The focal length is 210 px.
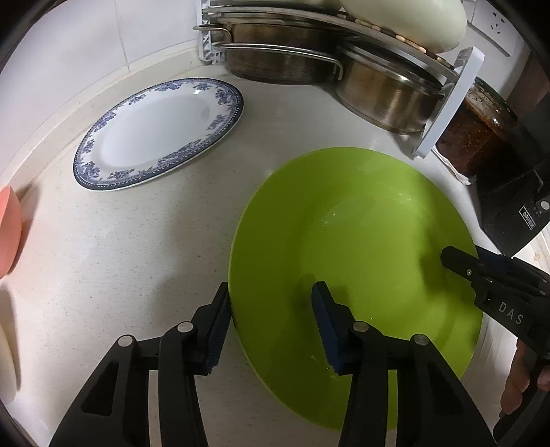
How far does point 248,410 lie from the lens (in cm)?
8.9

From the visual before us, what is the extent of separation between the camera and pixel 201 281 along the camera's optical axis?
12.3 cm

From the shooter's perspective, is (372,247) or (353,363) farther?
(372,247)

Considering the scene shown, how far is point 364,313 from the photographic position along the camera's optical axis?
11.8 cm

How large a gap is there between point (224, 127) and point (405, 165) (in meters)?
0.165

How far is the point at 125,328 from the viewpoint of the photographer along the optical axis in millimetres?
103

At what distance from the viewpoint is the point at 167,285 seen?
0.119 m

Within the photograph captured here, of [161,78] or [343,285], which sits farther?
[161,78]

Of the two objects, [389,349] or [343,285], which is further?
[343,285]

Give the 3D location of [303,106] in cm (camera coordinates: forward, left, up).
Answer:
(21.9, -3.8, 15.3)

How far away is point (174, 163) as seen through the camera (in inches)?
5.87

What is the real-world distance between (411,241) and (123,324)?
0.219 m

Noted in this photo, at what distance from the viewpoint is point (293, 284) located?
0.119m

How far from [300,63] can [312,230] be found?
0.238 metres

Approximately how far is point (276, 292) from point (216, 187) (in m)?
0.092

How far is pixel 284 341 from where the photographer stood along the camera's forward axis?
3.94 inches

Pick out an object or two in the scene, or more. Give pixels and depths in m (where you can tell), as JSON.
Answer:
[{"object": "white bowl", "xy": [7, 358]}, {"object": "blue-patterned white plate", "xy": [158, 132], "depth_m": 0.184}, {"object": "large green plate", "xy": [361, 241], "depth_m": 0.139}, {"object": "pink bowl", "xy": [9, 227]}]

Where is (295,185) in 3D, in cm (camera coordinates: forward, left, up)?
(13.9, -1.6, 3.2)
